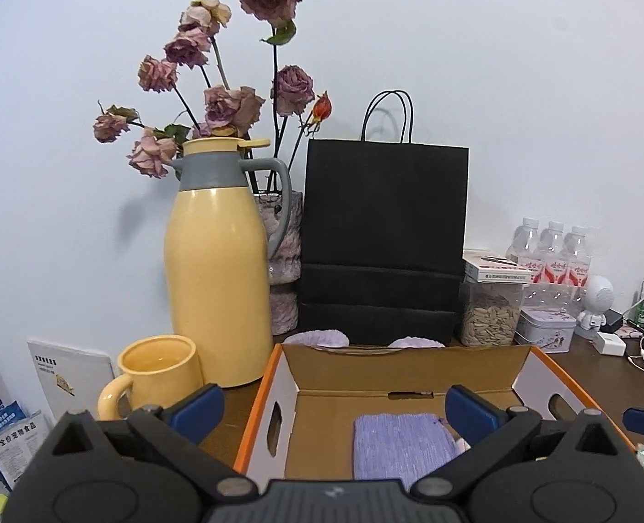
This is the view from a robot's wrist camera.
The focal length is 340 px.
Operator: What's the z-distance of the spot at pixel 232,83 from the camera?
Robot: 59.4 centimeters.
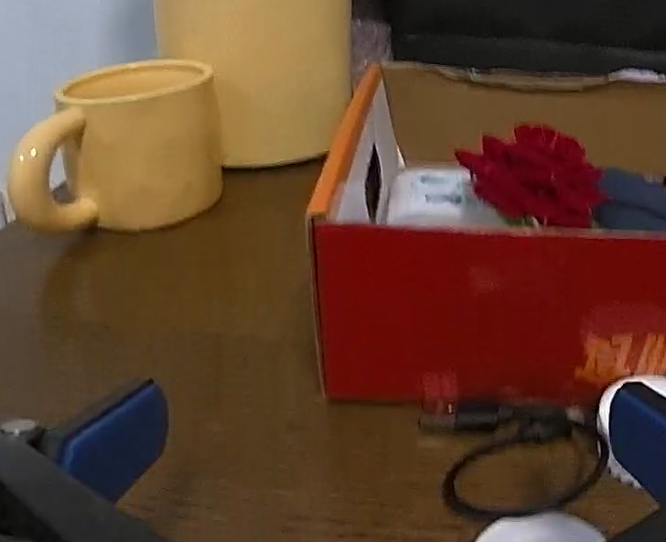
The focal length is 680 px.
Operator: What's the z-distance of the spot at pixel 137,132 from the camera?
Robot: 34.4 centimeters.
